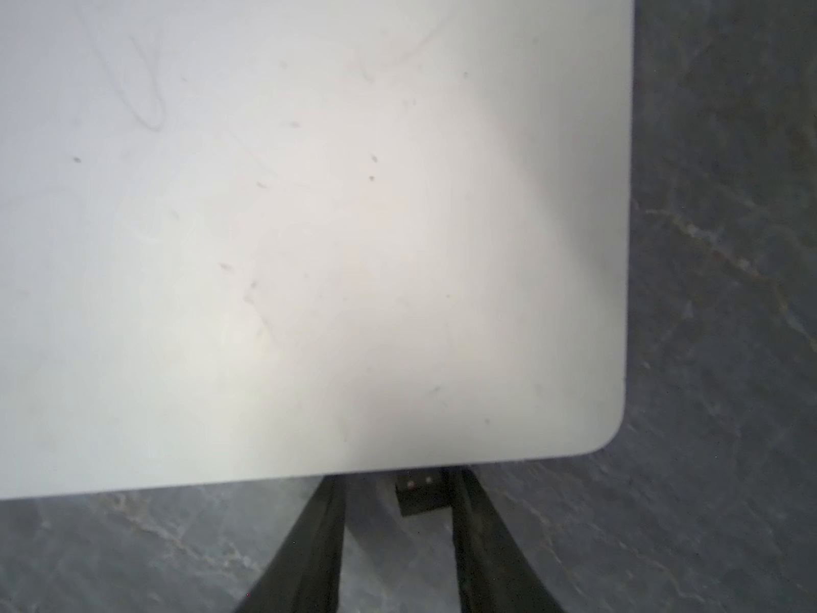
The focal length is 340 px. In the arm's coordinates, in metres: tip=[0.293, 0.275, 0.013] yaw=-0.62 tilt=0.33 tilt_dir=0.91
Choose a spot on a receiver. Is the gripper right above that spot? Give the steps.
Receiver: at (419, 496)
Spot straight below the gripper: (397, 494)
Offset right in the image ≈ 0.005 m
Offset up in the image ≈ 0.002 m
Image right, in the arm's axes = (cos(yaw), sin(yaw)) = (cos(-0.62), sin(-0.62)) = (0.814, -0.581)
Image up, in the arm's axes = (-sin(yaw), cos(yaw)) = (0.581, 0.814)
Move = offset right · image right + offset up · image up = 0.005 · (0.814, -0.581) + 0.002 · (0.581, 0.814) = (0.005, -0.001) m
Goal = tip + move = (0.293, 0.275) + (0.005, -0.001) = (0.298, 0.274) m
Length of the move = √(0.005² + (-0.001)²) = 0.005 m
Lined up (within 0.02 m)? 0.005 < 0.02, so yes
